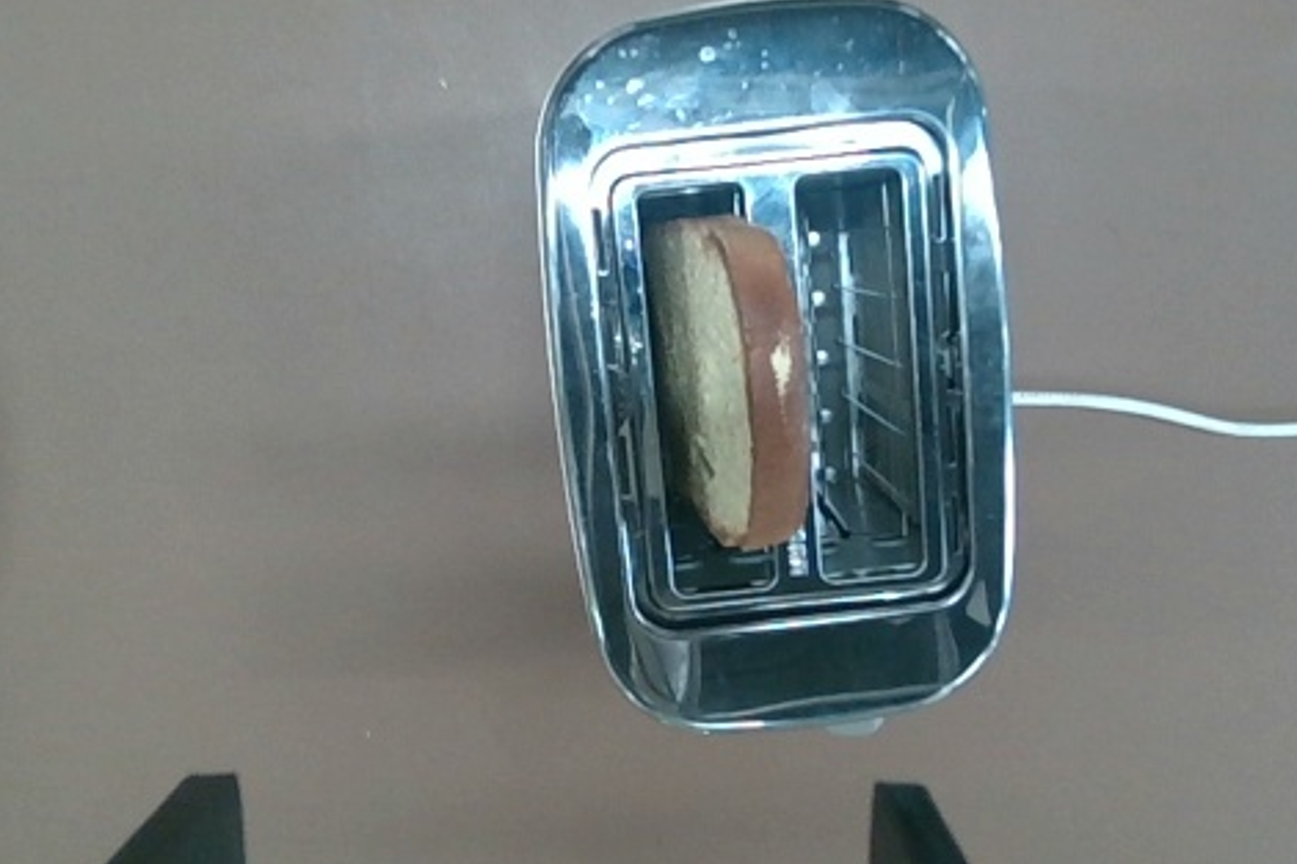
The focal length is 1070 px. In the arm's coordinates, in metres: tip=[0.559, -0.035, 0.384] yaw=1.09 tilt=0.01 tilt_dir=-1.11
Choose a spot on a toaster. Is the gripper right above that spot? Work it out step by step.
Toaster: at (826, 117)
Spot straight below the gripper: (606, 515)
Offset right in the picture ≈ 0.073 m
Offset up in the picture ≈ 0.132 m
Picture right, in the arm's axes = (cos(yaw), sin(yaw)) = (cos(1.09), sin(1.09)) = (0.462, 0.887)
Picture up, in the arm's axes = (-sin(yaw), cos(yaw)) = (-0.887, 0.462)
Move = offset right × picture right + offset up × picture up = 0.073 × (0.462, 0.887) + 0.132 × (-0.887, 0.462) = (-0.083, 0.126) m
New position = tip + move = (0.559, -0.035) + (-0.083, 0.126) = (0.476, 0.091) m
Length of the move = √((-0.083)² + 0.126²) = 0.151 m
Lined up (within 0.02 m)? 0.151 ≥ 0.02, so no
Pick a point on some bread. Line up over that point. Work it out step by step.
Bread: at (732, 379)
Spot straight below the gripper: (606, 515)
Offset right in the picture ≈ 0.040 m
Offset up in the picture ≈ 0.050 m
Picture right, in the arm's axes = (cos(yaw), sin(yaw)) = (cos(1.09), sin(1.09)) = (0.462, 0.887)
Picture up, in the arm's axes = (-sin(yaw), cos(yaw)) = (-0.887, 0.462)
Move = offset right × picture right + offset up × picture up = 0.040 × (0.462, 0.887) + 0.050 × (-0.887, 0.462) = (-0.026, 0.059) m
New position = tip + move = (0.559, -0.035) + (-0.026, 0.059) = (0.533, 0.024) m
Length of the move = √((-0.026)² + 0.059²) = 0.064 m
Lined up to begin with (within 0.02 m)? 0.064 ≥ 0.02, so no
